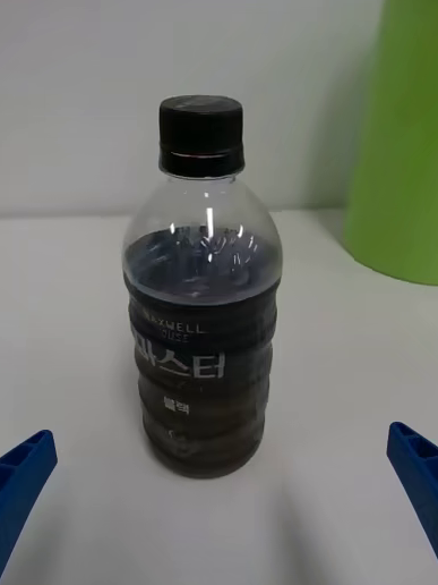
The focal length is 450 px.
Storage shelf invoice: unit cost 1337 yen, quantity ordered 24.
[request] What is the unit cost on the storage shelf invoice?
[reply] 1337 yen
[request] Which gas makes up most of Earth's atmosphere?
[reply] Nitrogen makes up most of Earth's atmosphere.
[request] Looking at this photo, what's the depth of the bottle near (202,295)? No need to be exact.
[reply] 168 mm or so.
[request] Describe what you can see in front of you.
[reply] A clear plastic bottle of dark liquid with a black cap and Korean lettering stands on a white surface. Behind it is a pale wall, with part of a bright green rounded object off to one side. The blue tips of my gripper show at the lower left and right edges.
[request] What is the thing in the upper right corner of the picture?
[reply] It is a smooth, bright green object with a rounded base, only partly in view.
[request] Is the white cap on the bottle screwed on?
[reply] The bottle's cap is on, but it is black rather than white.
